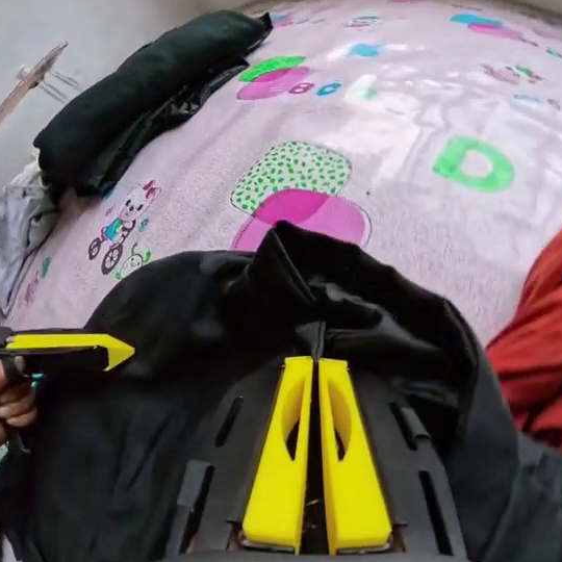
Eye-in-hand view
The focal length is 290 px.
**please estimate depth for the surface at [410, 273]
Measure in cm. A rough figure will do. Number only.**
26

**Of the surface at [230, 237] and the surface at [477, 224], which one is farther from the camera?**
surface at [230, 237]

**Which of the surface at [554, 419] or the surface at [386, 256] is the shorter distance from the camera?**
surface at [554, 419]

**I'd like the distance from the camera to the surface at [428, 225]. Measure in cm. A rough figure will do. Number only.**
27

